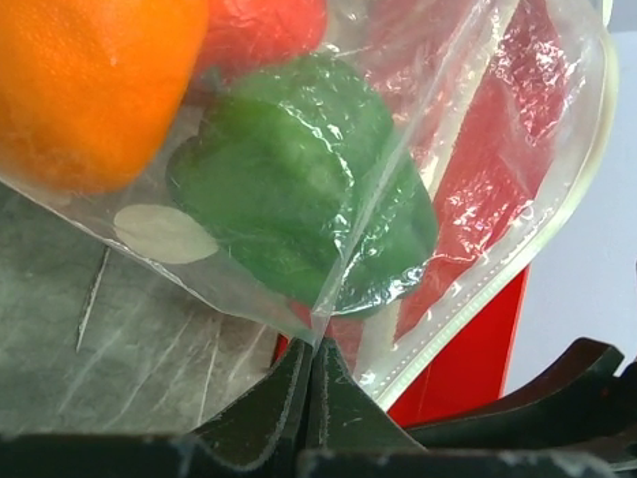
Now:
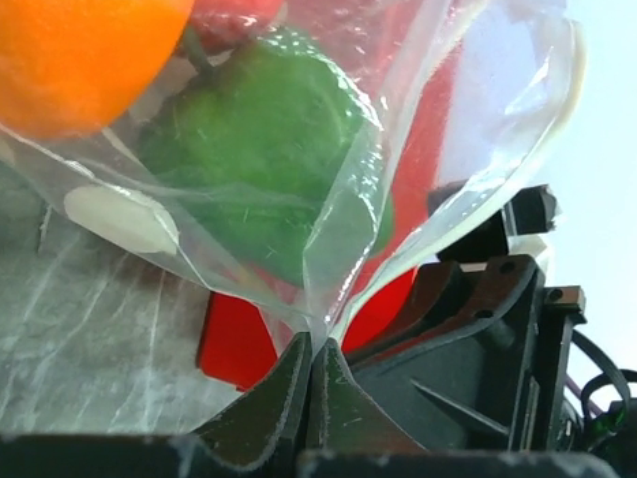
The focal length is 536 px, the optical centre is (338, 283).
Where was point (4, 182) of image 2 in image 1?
[45, 288]
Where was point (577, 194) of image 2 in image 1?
out of view
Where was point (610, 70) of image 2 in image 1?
out of view
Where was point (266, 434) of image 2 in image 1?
on the gripper
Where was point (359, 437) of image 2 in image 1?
on the gripper
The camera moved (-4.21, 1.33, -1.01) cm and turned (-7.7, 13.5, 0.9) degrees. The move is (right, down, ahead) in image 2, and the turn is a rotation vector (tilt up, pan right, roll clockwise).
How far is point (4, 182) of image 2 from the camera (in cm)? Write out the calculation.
In image 1: (45, 288)
Lens distortion: small
With the camera's turn undone = (45, 288) rotated by (7.7, -13.5, -0.9) degrees = (-151, 216)
Disparity in x = -151 − 4 = -155 px
Pixels from centre = -151 − 338 = -489 px
Depth = (focal length × move right − pixels from centre × move ahead) ÷ disparity = (536 × (-4.21) − (-489) × (-1.01)) ÷ (-155) = (-2256.56 − 493.89) ÷ (-155) = -2750.45 ÷ (-155) = 17.7 cm
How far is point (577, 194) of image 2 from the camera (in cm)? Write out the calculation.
In image 1: out of view, so can't triangulate
Estimated depth ≈ 75.9 cm
